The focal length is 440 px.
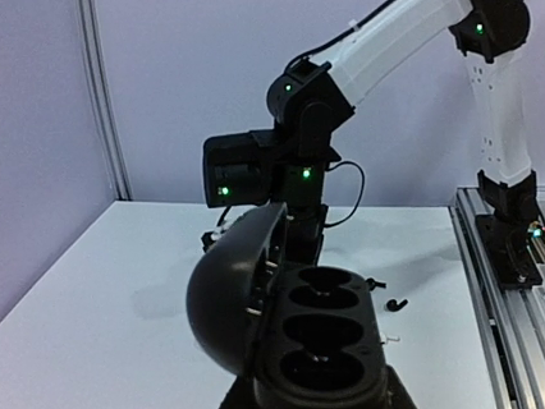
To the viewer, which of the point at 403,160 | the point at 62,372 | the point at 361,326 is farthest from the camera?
the point at 403,160

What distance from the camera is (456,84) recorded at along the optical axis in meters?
0.72

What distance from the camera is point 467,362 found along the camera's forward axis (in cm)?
46.3

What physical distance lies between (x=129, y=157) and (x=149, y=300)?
424 mm

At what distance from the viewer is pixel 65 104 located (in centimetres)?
78.0

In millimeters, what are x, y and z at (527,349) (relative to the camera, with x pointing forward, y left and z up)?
(454, -307, -188)

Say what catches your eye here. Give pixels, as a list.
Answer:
- open black charging case [316,352]

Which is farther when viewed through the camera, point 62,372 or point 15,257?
point 15,257

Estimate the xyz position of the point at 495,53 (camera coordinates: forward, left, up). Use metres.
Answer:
(0.421, -0.249, 0.167)

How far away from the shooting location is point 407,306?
1.859 feet

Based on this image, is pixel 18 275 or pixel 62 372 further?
pixel 18 275

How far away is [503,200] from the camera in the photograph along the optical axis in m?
0.55

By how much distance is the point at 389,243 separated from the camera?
2.295 ft

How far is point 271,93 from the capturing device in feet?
1.43

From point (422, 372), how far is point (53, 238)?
669 mm

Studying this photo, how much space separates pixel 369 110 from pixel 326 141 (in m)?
0.41

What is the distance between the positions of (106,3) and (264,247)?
866mm

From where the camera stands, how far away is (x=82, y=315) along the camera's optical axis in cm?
61.1
